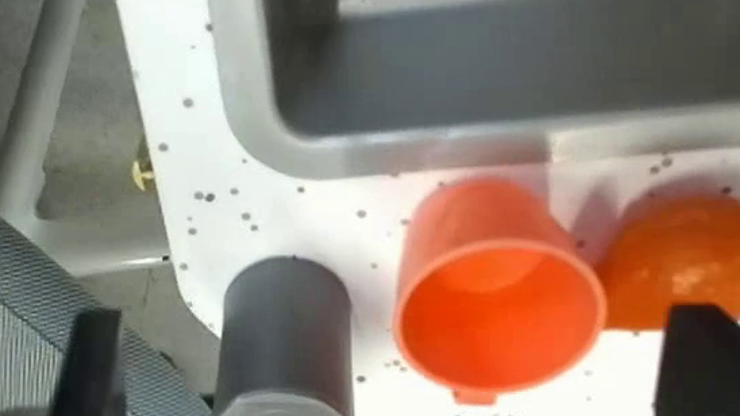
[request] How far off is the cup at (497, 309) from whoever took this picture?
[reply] The cup at (497, 309) sits about 318 mm away.
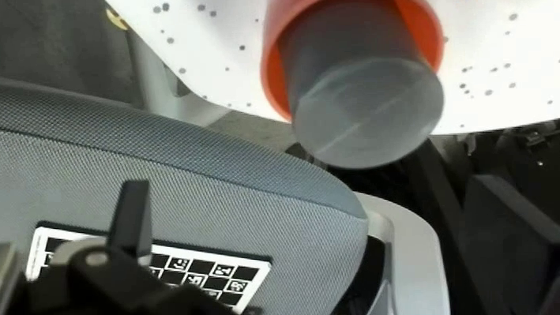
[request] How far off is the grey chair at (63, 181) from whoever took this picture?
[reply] The grey chair at (63, 181) sits about 403 mm away.
